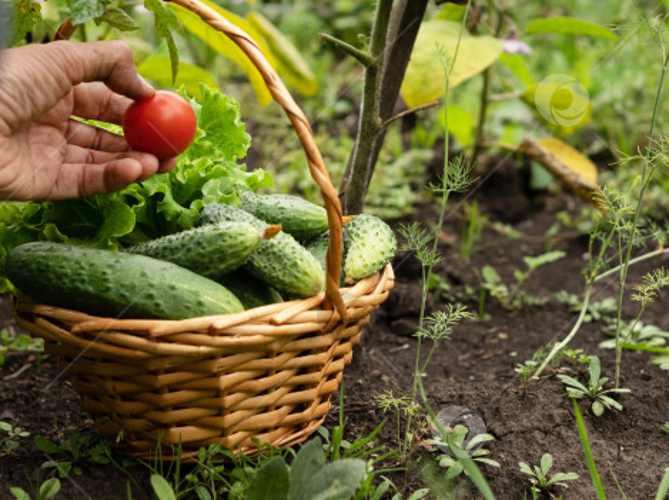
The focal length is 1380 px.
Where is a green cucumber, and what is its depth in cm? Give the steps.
Pixel: (113, 284)
Endpoints: (2, 264), (241, 304)
Apparent span = √((241 − 2)² + (304 − 264)²) = 242 px
Actual span ≈ 16.0 cm
Depth = focal length × actual span / apparent span = 1380 × 16.0 / 242 = 91.2 cm
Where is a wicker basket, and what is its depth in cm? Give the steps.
Pixel: (216, 351)
Endpoints: (156, 453), (314, 141)
Apparent span = √((314 − 156)² + (453 − 141)²) = 350 px
Actual span ≈ 23.3 cm
Depth = focal length × actual span / apparent span = 1380 × 23.3 / 350 = 91.9 cm
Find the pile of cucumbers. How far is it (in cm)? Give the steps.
Pixel: (204, 264)
Endpoints: (13, 284), (395, 241)
Apparent span = √((395 − 13)² + (284 − 241)²) = 384 px
Actual span ≈ 26.1 cm
Depth = focal length × actual span / apparent span = 1380 × 26.1 / 384 = 93.8 cm
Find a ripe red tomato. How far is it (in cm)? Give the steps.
Pixel: (160, 124)
Endpoints: (123, 128), (196, 121)
Apparent span = √((196 − 123)² + (128 − 121)²) = 73 px
Actual span ≈ 5.1 cm
Depth = focal length × actual span / apparent span = 1380 × 5.1 / 73 = 96.4 cm
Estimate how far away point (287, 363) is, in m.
0.923
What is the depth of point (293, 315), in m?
0.899
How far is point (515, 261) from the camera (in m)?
1.349
